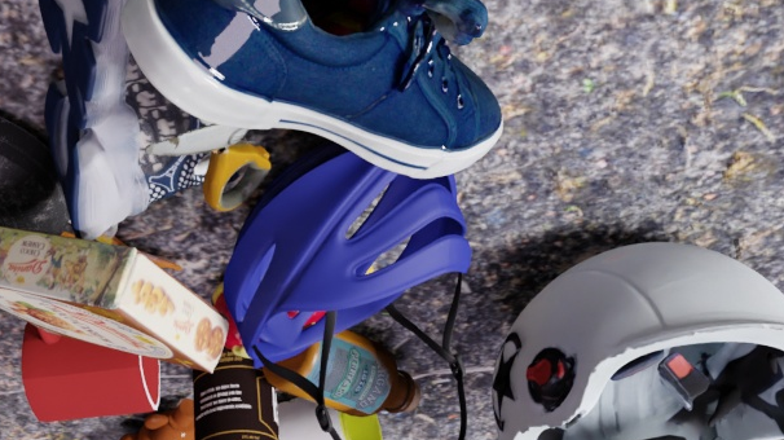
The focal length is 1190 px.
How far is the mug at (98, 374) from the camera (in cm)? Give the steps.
Opposite edges: (21, 370), (158, 406)
True size ≈ 11.5 cm
Size in pixels = √((158 − 21)² + (406 − 370)²) = 142 px
Depth = focal length × true size ÷ size in pixels = 1190 × 11.5 ÷ 142 = 96.4 cm
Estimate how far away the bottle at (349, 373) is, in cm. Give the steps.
Opposite edges: (280, 362), (416, 408)
True size ≈ 12.4 cm
Size in pixels = √((416 − 280)² + (408 − 362)²) = 144 px
Depth = focal length × true size ÷ size in pixels = 1190 × 12.4 ÷ 144 = 102.5 cm
